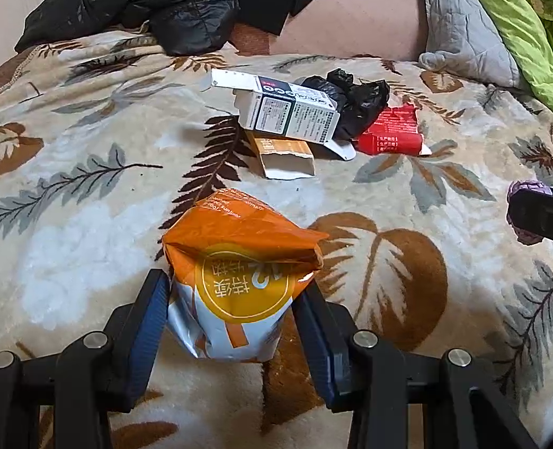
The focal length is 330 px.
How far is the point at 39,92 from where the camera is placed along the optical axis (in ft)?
1.224

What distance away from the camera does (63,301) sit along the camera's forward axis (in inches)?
6.19

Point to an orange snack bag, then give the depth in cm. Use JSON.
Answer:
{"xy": [241, 272], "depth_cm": 10.1}

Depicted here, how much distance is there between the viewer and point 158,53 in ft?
1.616

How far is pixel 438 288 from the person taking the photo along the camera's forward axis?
19.4 cm

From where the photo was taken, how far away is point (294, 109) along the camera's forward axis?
10.18 inches

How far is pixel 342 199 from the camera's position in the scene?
26.1 cm

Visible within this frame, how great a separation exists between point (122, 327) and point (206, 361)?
0.256 ft

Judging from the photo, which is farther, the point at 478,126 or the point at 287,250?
the point at 478,126

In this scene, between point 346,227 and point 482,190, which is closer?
point 346,227

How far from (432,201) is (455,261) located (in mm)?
69

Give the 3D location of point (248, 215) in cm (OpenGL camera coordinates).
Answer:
(-0.9, 0.3, -11.0)

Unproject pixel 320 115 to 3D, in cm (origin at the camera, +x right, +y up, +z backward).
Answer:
(4.0, 9.2, -26.7)

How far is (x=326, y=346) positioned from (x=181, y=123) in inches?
11.17

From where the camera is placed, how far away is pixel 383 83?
0.276m

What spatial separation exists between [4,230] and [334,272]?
0.808 ft

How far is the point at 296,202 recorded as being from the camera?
0.830ft

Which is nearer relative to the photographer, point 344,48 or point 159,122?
point 159,122
